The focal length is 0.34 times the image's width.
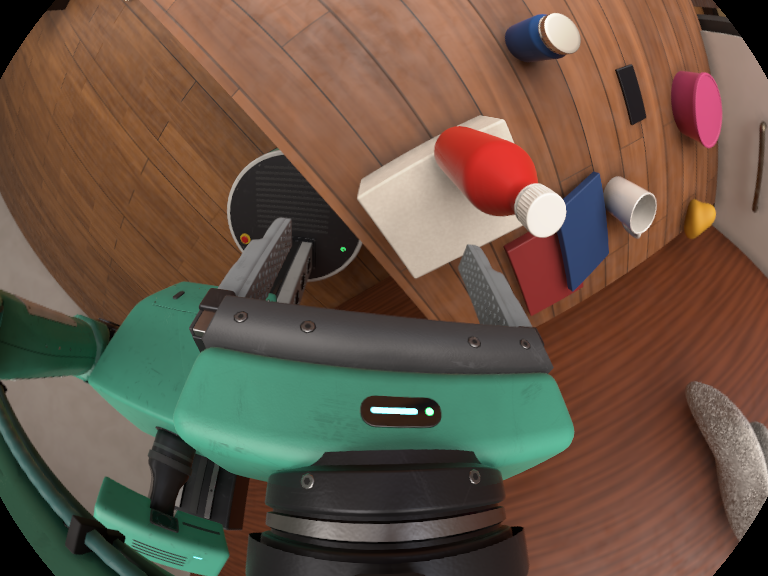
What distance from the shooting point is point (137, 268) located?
4.401 feet

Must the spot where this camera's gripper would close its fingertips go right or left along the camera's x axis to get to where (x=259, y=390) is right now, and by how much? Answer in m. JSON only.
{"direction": "left", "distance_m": 0.026}

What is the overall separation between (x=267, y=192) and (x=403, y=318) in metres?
0.96

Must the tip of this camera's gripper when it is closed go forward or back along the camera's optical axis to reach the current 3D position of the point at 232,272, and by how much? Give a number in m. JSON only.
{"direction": "back", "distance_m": 0.061}

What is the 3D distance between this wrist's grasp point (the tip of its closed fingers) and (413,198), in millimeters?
192

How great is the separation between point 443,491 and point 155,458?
428mm

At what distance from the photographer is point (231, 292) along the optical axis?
0.289 ft

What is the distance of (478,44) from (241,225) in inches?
39.15

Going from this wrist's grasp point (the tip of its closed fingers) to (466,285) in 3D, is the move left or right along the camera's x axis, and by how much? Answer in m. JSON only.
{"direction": "right", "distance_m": 0.053}

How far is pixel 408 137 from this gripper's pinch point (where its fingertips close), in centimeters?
27.9

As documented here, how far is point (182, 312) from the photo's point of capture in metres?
0.36

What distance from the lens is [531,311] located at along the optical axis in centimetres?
56.0

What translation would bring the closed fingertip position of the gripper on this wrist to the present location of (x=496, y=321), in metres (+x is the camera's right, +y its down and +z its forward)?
(0.057, 0.044, -0.044)

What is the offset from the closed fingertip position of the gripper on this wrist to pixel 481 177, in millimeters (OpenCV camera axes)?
(73, -52, 8)

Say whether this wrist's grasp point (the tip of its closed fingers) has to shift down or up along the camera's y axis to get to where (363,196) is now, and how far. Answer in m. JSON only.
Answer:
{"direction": "up", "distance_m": 0.090}

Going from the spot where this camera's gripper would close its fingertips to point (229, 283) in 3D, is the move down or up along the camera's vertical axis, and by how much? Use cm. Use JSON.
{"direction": "down", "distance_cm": 2.6}

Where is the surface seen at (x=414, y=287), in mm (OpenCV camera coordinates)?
(63, -1, 538)

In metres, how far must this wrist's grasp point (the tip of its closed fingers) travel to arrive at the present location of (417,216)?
0.20

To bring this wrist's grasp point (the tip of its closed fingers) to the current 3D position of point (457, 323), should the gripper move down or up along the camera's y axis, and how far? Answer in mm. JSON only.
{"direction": "down", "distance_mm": 40}

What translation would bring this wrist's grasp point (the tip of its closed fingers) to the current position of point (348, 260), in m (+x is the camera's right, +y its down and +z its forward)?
(-0.142, -0.084, 0.901)
